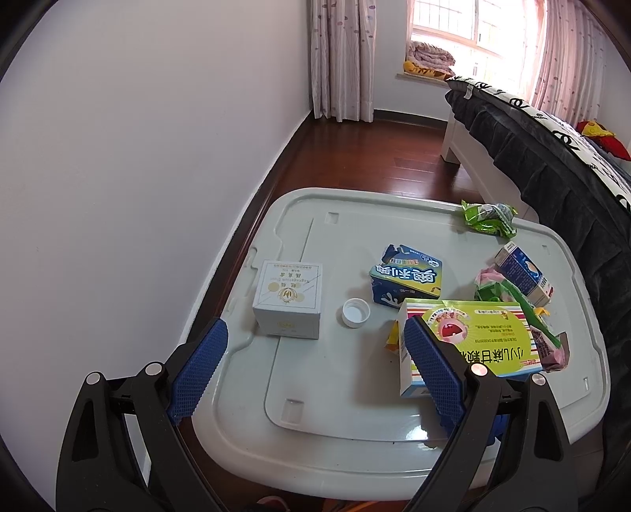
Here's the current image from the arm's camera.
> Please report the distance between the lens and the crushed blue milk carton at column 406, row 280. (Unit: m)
0.250
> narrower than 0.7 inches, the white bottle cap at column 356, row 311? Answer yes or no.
No.
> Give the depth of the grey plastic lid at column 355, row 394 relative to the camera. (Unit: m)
0.211
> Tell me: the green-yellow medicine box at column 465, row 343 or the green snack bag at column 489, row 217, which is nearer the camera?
green-yellow medicine box
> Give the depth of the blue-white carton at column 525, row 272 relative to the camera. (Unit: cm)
26.0
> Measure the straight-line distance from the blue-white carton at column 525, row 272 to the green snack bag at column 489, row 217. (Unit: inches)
4.8
